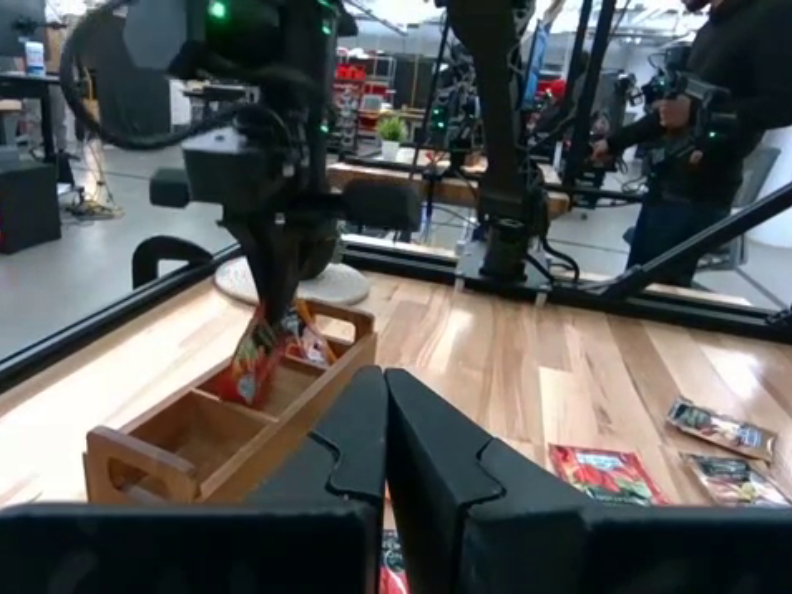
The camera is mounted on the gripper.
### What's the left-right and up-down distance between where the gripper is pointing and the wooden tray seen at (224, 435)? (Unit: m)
0.089 meters left and 0.149 meters down

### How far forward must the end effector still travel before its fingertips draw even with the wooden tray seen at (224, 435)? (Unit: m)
0.210 meters

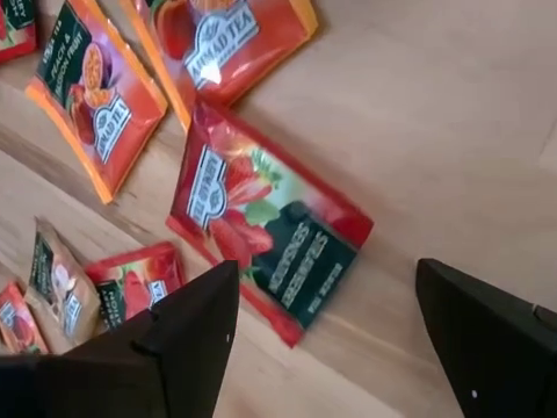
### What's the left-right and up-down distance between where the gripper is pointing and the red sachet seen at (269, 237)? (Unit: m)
0.021 meters left and 0.000 meters up

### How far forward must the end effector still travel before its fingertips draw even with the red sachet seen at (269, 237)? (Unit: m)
0.024 meters

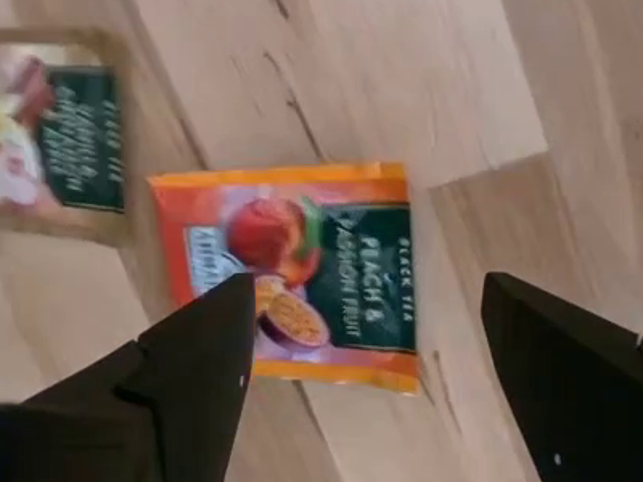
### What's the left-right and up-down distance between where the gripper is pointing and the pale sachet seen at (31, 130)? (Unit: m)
0.103 meters left and 0.020 meters up

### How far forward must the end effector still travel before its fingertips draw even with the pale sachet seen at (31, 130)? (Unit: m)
0.062 meters

